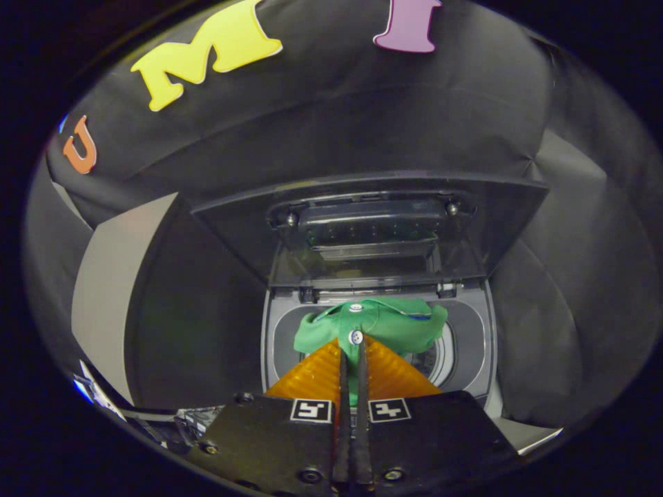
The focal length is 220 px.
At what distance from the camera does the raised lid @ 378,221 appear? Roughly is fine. Roughly 0.18 meters from the viewpoint.
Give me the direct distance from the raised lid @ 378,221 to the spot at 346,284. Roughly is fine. About 0.15 meters apart.
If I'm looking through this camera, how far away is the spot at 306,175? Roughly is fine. Close to 0.65 meters.
